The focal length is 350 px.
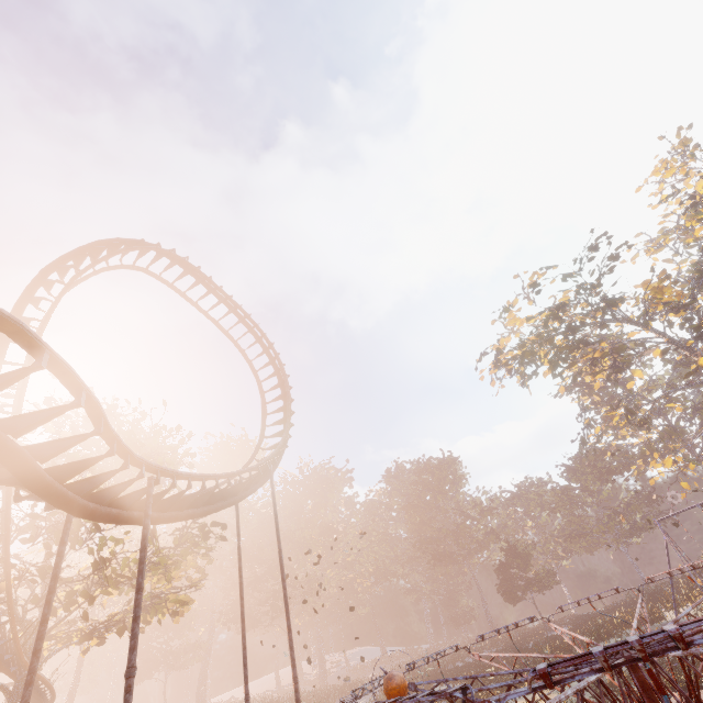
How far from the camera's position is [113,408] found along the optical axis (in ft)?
66.3

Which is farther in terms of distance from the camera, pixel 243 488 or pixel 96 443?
pixel 96 443

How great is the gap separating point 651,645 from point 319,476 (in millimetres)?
69078

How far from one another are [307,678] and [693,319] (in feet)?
314

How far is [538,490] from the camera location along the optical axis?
63.2 m

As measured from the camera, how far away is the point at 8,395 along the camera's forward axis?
1723cm

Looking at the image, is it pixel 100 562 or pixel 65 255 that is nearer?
pixel 65 255

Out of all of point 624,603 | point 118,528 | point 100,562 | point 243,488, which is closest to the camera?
point 243,488

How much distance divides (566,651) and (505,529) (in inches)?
1285

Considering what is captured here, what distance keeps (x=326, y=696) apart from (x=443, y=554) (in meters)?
22.7

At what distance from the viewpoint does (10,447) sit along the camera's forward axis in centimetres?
577

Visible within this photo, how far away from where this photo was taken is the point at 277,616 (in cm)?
5012

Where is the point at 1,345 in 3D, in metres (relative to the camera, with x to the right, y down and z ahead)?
(-13.40, -0.23, 13.46)

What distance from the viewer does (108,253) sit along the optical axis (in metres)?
17.2

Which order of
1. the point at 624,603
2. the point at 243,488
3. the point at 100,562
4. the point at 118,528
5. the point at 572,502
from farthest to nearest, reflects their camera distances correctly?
the point at 572,502 > the point at 118,528 > the point at 624,603 > the point at 100,562 > the point at 243,488

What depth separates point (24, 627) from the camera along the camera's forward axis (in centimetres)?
1433

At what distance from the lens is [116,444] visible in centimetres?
795

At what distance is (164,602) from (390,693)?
777 inches

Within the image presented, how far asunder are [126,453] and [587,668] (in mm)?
9966

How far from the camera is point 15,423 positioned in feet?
19.5

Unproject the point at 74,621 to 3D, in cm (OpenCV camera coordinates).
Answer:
(-1679, 1633, 2128)

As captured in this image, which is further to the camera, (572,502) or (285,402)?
(572,502)

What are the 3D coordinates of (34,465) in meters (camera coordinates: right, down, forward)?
(-5.68, 2.04, 6.30)
